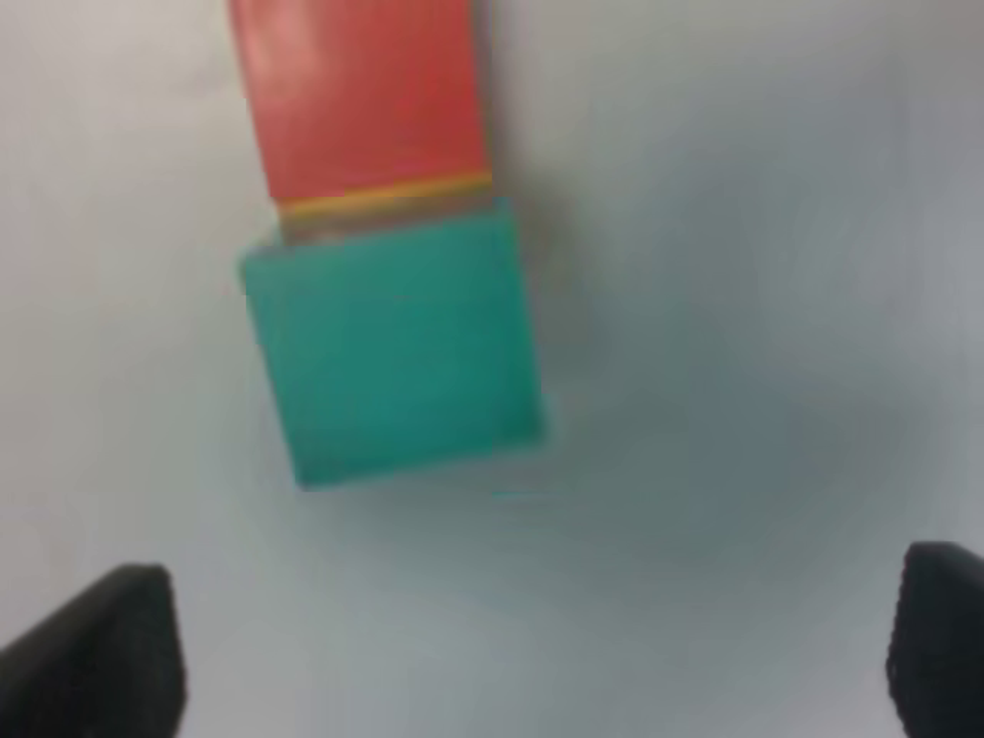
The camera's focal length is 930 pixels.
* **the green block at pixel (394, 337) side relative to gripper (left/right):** Left
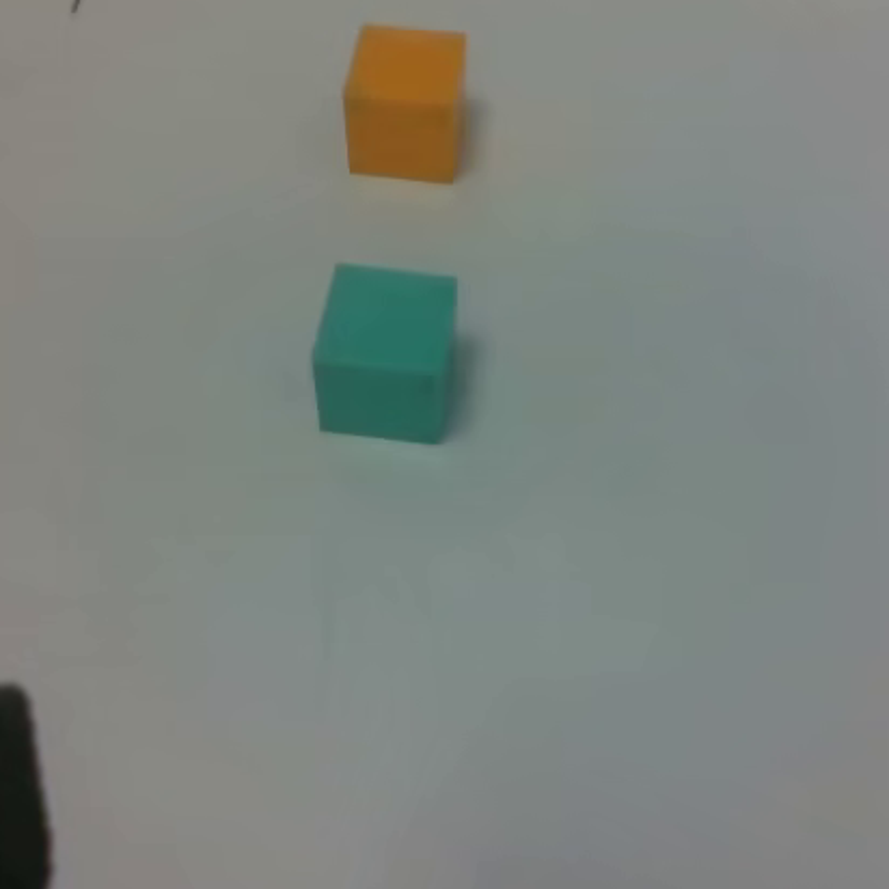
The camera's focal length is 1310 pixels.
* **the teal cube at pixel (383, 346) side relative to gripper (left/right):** Left
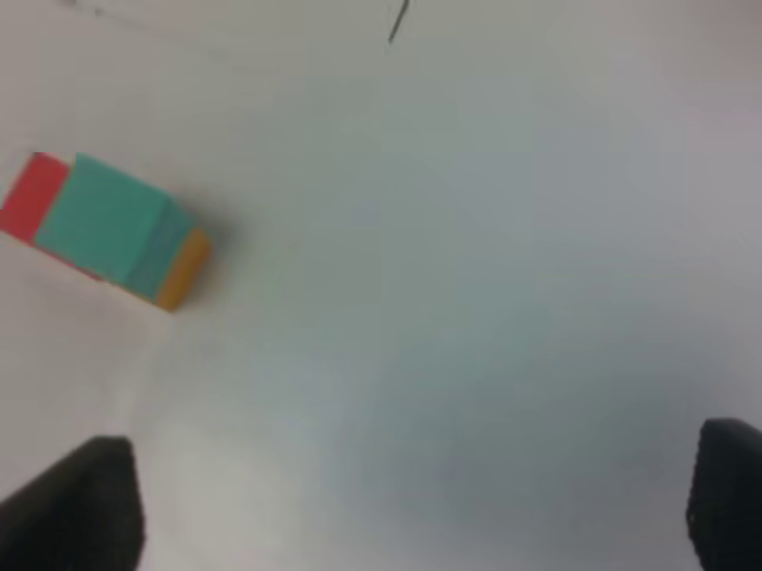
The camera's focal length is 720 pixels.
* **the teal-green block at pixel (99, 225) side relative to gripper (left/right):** Left
